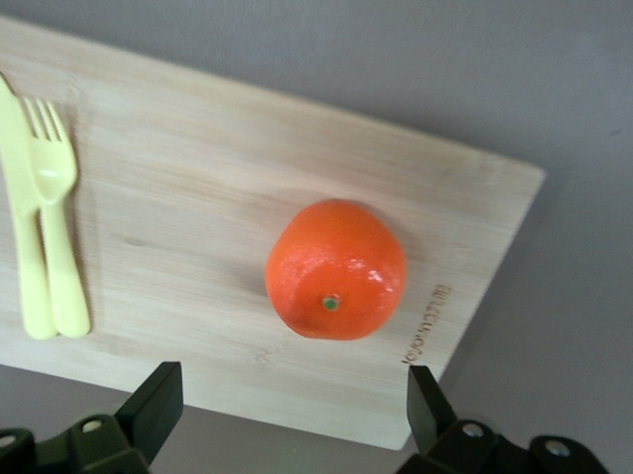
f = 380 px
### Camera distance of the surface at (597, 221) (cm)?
23.9

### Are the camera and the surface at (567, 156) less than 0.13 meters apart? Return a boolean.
False

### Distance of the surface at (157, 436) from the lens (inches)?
5.1

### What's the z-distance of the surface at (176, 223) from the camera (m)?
0.232

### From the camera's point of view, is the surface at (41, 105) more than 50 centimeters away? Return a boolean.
False

